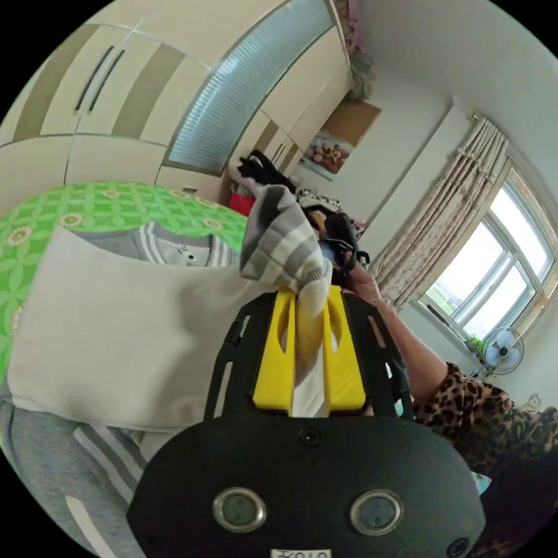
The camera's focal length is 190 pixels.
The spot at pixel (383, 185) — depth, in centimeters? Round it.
Approximately 189 cm
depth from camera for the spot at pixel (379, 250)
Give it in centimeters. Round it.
Approximately 201 cm
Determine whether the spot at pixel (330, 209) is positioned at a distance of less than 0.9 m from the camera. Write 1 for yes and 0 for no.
0
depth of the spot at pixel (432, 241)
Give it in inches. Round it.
Approximately 63 in
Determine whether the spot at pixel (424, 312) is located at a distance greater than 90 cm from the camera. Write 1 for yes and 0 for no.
1
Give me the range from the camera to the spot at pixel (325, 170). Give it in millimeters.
Approximately 2117 mm
